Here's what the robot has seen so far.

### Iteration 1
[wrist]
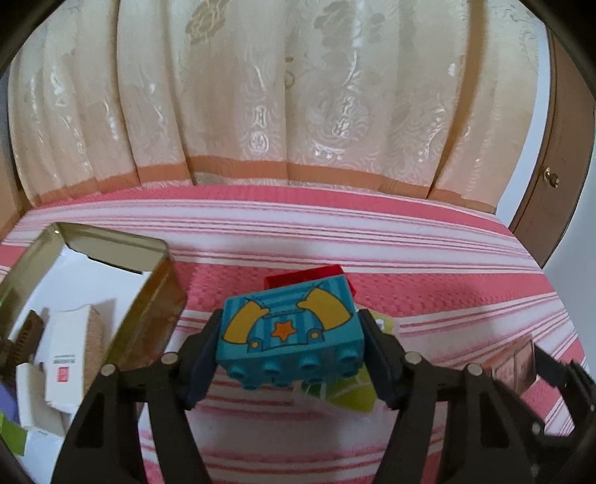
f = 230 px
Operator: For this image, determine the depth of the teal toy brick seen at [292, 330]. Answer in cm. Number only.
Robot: 9
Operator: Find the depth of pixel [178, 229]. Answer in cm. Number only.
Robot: 23
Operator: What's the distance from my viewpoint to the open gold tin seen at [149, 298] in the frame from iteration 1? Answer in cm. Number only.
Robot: 11

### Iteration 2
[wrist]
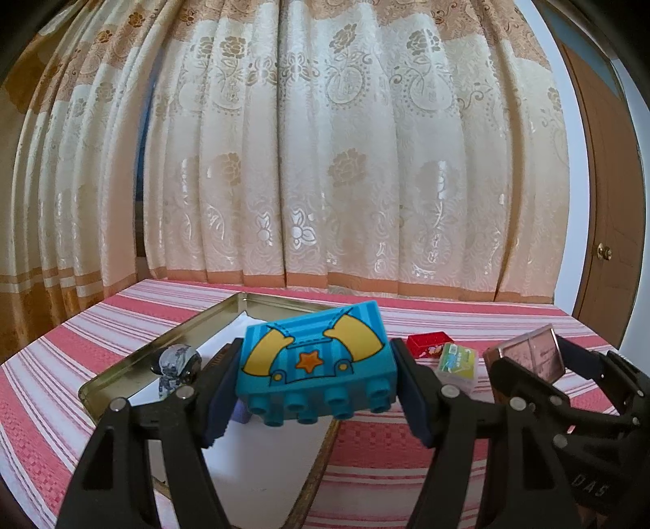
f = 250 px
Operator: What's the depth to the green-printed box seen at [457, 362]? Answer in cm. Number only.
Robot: 25
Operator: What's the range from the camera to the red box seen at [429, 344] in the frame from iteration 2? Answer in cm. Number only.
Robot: 30
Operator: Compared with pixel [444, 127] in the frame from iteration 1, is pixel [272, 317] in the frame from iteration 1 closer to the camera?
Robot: yep
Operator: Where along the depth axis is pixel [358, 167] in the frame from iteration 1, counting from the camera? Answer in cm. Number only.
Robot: 33
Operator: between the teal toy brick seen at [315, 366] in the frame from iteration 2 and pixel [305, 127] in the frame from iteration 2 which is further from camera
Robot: pixel [305, 127] in the frame from iteration 2
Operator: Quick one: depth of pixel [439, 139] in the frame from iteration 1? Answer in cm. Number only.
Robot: 29
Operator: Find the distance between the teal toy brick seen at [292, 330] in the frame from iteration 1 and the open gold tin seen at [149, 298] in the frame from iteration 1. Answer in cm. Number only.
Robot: 9
